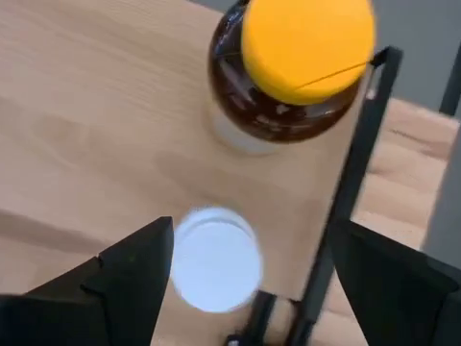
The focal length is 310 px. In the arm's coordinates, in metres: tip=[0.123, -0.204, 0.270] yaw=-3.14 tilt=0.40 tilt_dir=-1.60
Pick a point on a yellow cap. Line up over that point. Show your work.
Yellow cap: at (307, 48)
Where the gripper would land: (236, 206)
Gap right in the picture ≈ 0.015 m
Gap up in the picture ≈ 0.059 m
Picture right, in the arm's axes = (cos(yaw), sin(yaw)) = (cos(-3.14), sin(-3.14)) = (-1.000, -0.002)
Picture up, in the arm's axes = (-sin(yaw), cos(yaw)) = (0.002, -1.000)
Move = gap right · picture right + gap up · picture up = 0.015 · (-1.000, -0.002) + 0.059 · (0.002, -1.000) = (-0.015, -0.059) m
Target = tip + move = (0.123, -0.204) + (-0.015, -0.059) = (0.108, -0.263) m
Length of the move = √((-0.015)² + (-0.059)²) = 0.061 m
Already lined up (within 0.02 m)? 0.061 ≥ 0.02, so no
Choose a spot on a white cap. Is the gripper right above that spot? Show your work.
White cap: at (215, 259)
Where the gripper would land: (236, 206)
Gap right in the picture ≈ -0.015 m
Gap up in the picture ≈ -0.021 m
Picture right, in the arm's axes = (cos(yaw), sin(yaw)) = (cos(-3.14), sin(-3.14)) = (-1.000, -0.002)
Picture up, in the arm's axes = (-sin(yaw), cos(yaw)) = (0.002, -1.000)
Move = gap right · picture right + gap up · picture up = -0.015 · (-1.000, -0.002) + (-0.021) · (0.002, -1.000) = (0.015, 0.021) m
Target = tip + move = (0.123, -0.204) + (0.015, 0.021) = (0.138, -0.183) m
Length of the move = √(0.015² + 0.021²) = 0.026 m
Lined up (within 0.02 m)? 0.026 ≥ 0.02, so no
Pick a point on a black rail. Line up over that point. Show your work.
Black rail: at (348, 183)
Where the gripper would land: (236, 206)
Gap right in the picture ≈ 0.075 m
Gap up in the picture ≈ 0.018 m
Picture right, in the arm's axes = (cos(yaw), sin(yaw)) = (cos(-3.14), sin(-3.14)) = (-1.000, -0.002)
Picture up, in the arm's axes = (-sin(yaw), cos(yaw)) = (0.002, -1.000)
Move = gap right · picture right + gap up · picture up = 0.075 · (-1.000, -0.002) + 0.018 · (0.002, -1.000) = (-0.075, -0.018) m
Target = tip + move = (0.123, -0.204) + (-0.075, -0.018) = (0.048, -0.222) m
Length of the move = √((-0.075)² + (-0.018)²) = 0.077 m
Already lined up (within 0.02 m)? 0.077 ≥ 0.02, so no
